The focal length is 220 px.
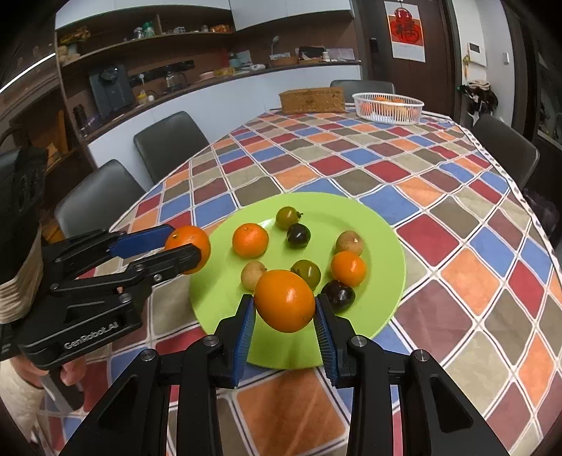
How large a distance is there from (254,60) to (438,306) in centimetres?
243.4

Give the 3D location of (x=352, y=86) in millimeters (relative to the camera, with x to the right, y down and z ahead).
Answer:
(361, -826, 897)

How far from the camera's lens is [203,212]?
0.342 m

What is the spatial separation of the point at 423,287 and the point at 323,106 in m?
0.781

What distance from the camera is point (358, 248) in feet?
0.657

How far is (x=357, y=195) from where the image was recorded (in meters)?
0.301

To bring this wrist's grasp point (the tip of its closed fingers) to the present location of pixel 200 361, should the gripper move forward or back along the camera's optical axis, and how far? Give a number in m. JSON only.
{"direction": "back", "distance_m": 0.064}

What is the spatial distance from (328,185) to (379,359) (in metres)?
0.300

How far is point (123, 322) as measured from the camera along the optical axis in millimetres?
79

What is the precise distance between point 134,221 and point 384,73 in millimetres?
2318

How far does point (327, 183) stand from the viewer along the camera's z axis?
33.6 centimetres

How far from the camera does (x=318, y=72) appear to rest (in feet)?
4.482

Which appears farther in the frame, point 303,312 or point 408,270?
point 408,270

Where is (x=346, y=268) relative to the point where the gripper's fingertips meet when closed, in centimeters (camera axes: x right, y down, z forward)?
(5.2, -1.4, 5.2)

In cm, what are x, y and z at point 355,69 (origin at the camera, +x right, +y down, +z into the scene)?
(56.8, -137.7, 126.0)

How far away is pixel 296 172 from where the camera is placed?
0.381 metres

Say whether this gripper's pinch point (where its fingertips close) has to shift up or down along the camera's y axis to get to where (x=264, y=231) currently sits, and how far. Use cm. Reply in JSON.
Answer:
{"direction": "up", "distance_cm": 4.7}

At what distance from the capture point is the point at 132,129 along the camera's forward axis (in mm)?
748

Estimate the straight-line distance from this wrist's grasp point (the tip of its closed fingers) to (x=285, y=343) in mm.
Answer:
52

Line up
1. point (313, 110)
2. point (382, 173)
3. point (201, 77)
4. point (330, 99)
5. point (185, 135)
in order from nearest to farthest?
point (382, 173), point (330, 99), point (313, 110), point (185, 135), point (201, 77)

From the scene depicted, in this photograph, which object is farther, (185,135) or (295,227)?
(185,135)

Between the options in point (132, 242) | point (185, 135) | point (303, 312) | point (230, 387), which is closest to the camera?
point (230, 387)

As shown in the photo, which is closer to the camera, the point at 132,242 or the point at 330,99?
the point at 132,242

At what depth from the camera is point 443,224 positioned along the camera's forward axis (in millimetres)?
233

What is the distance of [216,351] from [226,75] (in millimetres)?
2212

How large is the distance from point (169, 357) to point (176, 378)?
0.033ft

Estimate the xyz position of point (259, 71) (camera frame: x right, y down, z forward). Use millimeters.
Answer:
(-223, -1520, 1483)
